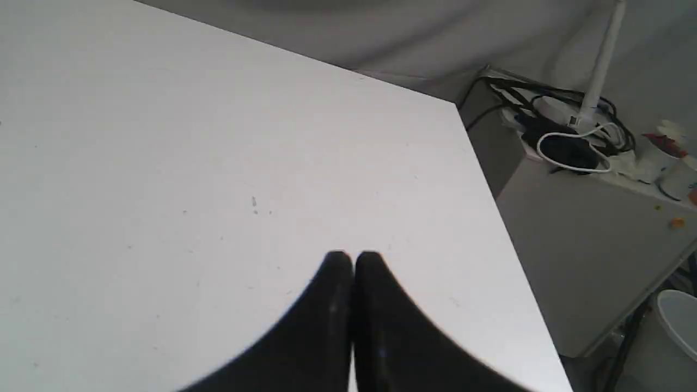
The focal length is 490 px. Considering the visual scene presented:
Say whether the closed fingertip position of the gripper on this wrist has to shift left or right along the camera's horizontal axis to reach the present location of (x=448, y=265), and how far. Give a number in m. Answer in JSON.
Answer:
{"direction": "right", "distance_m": 0.081}

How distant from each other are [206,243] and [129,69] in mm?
234

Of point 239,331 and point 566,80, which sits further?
point 566,80

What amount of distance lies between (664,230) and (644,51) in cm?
36.1

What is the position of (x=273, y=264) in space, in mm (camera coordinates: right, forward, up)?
(-57, 357, -70)

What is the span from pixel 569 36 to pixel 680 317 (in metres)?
0.633

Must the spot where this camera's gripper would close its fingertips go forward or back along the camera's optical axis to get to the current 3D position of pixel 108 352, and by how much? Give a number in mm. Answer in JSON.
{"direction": "forward", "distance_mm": 148}

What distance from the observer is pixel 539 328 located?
1.325 feet

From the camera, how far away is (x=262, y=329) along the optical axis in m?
0.312

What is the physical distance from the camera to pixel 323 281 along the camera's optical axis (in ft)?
0.321

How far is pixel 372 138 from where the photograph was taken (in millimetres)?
553

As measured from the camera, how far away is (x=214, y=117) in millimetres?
478

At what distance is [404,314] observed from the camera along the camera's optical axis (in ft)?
0.280

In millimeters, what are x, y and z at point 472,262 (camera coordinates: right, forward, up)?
(106, 441, -85)

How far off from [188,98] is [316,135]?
0.130m

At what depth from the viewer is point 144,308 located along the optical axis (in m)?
0.296

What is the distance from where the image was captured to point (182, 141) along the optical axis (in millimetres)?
432

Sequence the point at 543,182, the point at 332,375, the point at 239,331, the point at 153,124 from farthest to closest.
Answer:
the point at 543,182 > the point at 153,124 > the point at 239,331 > the point at 332,375

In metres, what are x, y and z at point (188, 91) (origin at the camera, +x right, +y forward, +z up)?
(-0.165, 0.498, 0.076)

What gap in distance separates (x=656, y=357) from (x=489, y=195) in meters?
0.732

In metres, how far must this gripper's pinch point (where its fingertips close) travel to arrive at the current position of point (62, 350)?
0.217

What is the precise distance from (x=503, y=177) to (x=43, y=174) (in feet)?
2.567

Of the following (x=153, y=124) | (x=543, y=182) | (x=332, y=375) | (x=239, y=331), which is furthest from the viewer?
(x=543, y=182)

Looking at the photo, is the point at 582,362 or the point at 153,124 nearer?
the point at 153,124

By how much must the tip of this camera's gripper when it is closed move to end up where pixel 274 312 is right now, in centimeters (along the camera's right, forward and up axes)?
(-5.2, 20.5, -6.6)

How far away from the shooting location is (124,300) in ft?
0.969

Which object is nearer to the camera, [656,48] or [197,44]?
[197,44]
